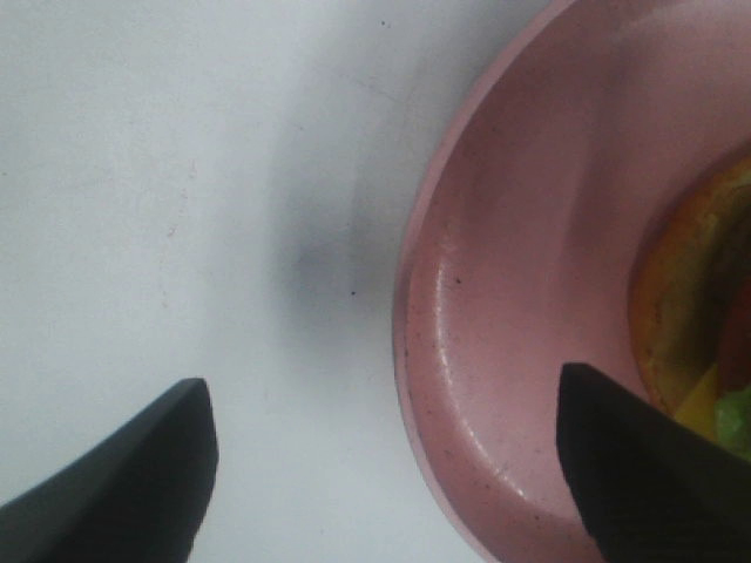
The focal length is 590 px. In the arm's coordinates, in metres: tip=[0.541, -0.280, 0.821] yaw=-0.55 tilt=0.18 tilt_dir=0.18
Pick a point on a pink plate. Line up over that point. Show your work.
Pink plate: pixel (515, 294)
Going straight down, the gripper lands at: (348, 323)
Gap right in the picture ≈ 0.046 m
Gap up in the picture ≈ 0.011 m
Picture right, in the arm's axes = (cos(yaw), sin(yaw)) = (cos(-0.55), sin(-0.55)) = (0.853, -0.523)
Picture up, in the arm's axes = (-sin(yaw), cos(yaw)) = (0.523, 0.853)
Move = gap right × picture right + gap up × picture up = 0.046 × (0.853, -0.523) + 0.011 × (0.523, 0.853) = (0.045, -0.015) m
Target = tip + move = (0.541, -0.280) + (0.045, -0.015) = (0.586, -0.295) m
Length of the move = √(0.045² + (-0.015)²) = 0.047 m
Lined up before moving (within 0.02 m)? 0.047 ≥ 0.02, so no
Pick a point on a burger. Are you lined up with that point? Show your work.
Burger: pixel (692, 318)
Going straight down, the gripper lands at: (348, 323)
Gap right in the picture ≈ 0.091 m
Gap up in the picture ≈ 0.007 m
Picture right, in the arm's axes = (cos(yaw), sin(yaw)) = (cos(-0.55), sin(-0.55)) = (0.853, -0.523)
Picture up, in the arm's axes = (-sin(yaw), cos(yaw)) = (0.523, 0.853)
Move = gap right × picture right + gap up × picture up = 0.091 × (0.853, -0.523) + 0.007 × (0.523, 0.853) = (0.081, -0.042) m
Target = tip + move = (0.541, -0.280) + (0.081, -0.042) = (0.622, -0.322) m
Length of the move = √(0.081² + (-0.042)²) = 0.091 m
Lined up (within 0.02 m)? 0.091 ≥ 0.02, so no
